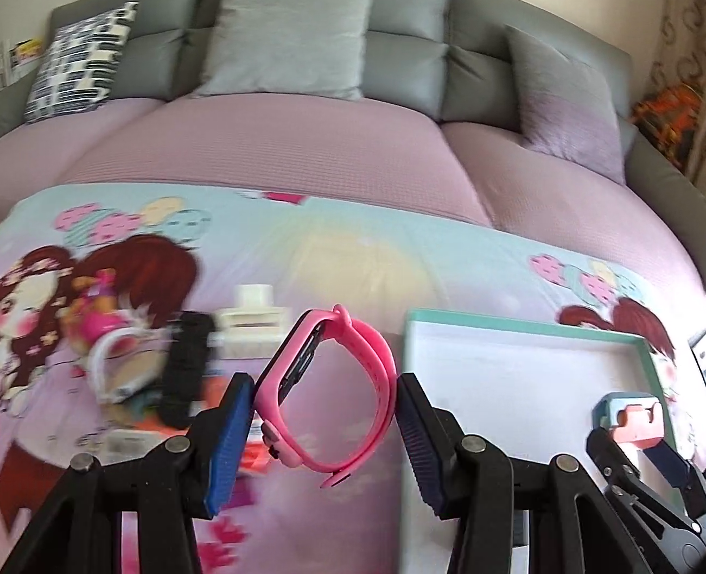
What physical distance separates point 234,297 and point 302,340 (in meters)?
0.164

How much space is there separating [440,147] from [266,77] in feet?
1.377

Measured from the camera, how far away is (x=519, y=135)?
2.501ft

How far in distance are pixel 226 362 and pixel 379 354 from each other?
14.8cm

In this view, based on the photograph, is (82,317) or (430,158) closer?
(82,317)

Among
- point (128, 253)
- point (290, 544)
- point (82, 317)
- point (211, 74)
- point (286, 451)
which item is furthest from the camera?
point (211, 74)

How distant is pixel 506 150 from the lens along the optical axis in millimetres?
652

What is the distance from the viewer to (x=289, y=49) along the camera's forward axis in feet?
2.034

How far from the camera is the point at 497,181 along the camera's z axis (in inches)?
21.72

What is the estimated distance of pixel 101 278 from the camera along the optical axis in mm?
226

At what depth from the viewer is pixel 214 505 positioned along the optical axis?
0.059 m

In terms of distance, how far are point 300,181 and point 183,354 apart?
0.305 metres

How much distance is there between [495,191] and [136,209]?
55.0 cm

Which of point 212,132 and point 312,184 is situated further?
point 212,132

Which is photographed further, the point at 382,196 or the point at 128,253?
the point at 382,196

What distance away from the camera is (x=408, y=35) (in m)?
0.744

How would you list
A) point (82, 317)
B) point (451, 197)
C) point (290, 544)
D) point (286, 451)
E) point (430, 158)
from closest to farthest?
point (286, 451), point (290, 544), point (82, 317), point (451, 197), point (430, 158)

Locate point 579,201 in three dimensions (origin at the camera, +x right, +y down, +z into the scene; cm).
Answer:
(44.6, -16.8, 52.8)

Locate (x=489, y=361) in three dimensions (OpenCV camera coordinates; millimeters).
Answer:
(113, 60, 253)

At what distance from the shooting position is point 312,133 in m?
0.522

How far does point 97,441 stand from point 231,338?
0.128 metres

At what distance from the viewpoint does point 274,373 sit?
0.110m

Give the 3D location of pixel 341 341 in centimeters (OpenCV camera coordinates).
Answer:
(-0.5, 2.2, 13.1)
